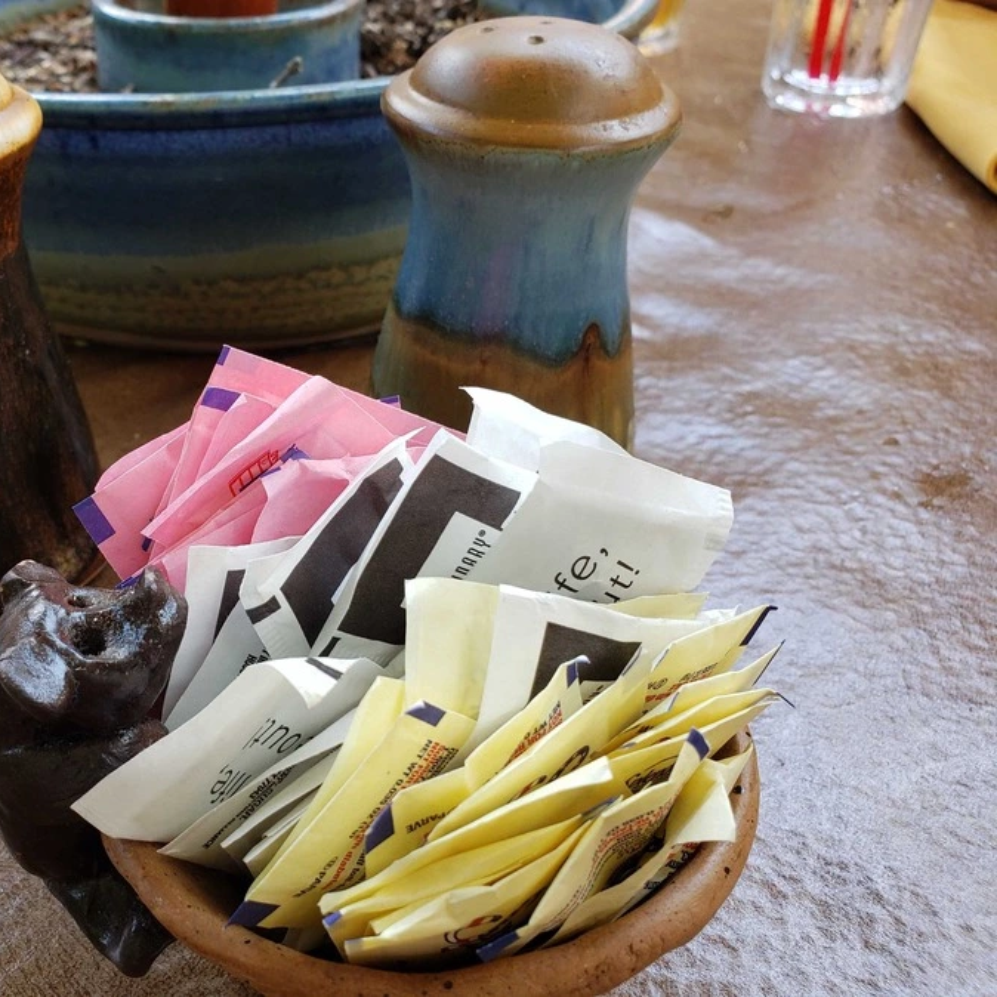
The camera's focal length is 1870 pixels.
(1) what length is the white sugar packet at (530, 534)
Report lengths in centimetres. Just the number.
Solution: 6.1
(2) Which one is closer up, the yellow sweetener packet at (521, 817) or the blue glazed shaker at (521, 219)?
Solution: yellow sweetener packet
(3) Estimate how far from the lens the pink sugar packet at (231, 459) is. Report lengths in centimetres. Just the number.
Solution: 32.8
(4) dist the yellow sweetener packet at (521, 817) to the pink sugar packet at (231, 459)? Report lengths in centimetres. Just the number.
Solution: 9.2
